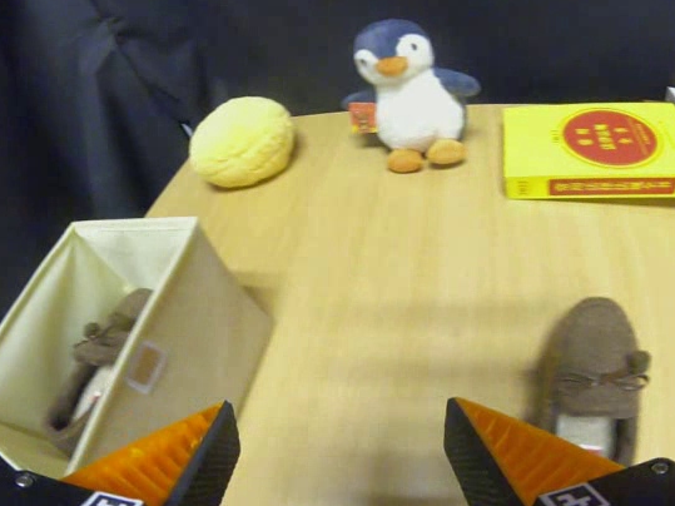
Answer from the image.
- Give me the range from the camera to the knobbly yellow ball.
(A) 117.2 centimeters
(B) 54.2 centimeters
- B
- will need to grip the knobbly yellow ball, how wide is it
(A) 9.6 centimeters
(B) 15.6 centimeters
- B
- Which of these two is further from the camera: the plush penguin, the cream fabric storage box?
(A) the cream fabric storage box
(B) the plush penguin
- B
